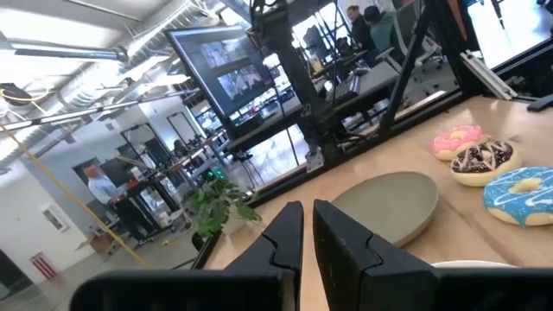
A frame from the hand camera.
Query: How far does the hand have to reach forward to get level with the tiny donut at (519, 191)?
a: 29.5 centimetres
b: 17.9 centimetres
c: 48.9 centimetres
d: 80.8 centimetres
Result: b
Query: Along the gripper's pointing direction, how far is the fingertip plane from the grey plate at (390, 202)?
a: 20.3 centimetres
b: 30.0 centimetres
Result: b
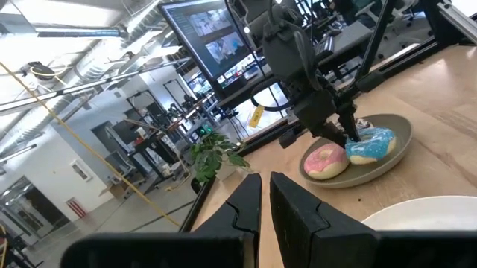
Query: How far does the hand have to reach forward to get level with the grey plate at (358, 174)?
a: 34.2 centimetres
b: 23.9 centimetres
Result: b
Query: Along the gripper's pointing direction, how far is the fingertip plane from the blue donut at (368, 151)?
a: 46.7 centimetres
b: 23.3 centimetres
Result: b
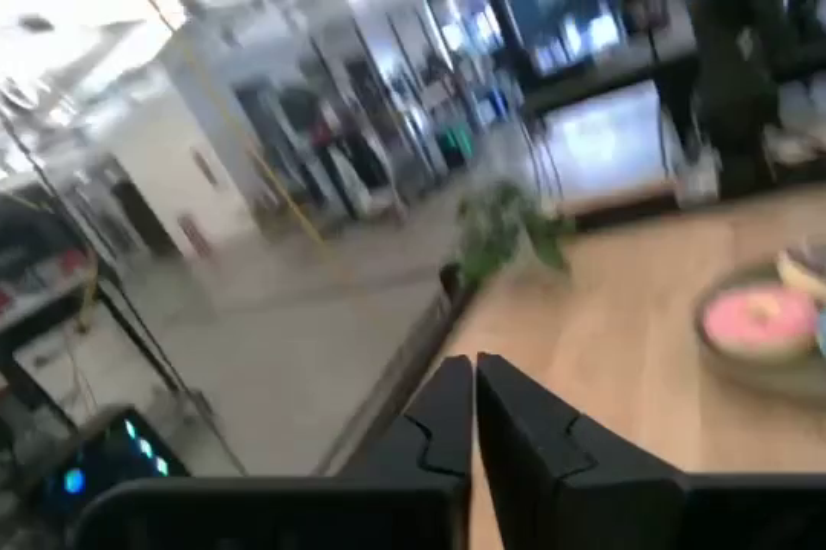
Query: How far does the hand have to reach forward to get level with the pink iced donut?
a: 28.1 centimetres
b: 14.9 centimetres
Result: a
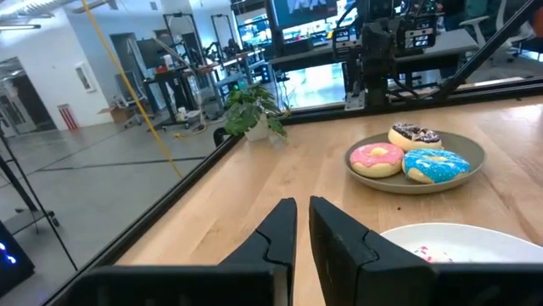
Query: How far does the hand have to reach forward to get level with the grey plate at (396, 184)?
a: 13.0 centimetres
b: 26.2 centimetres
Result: b
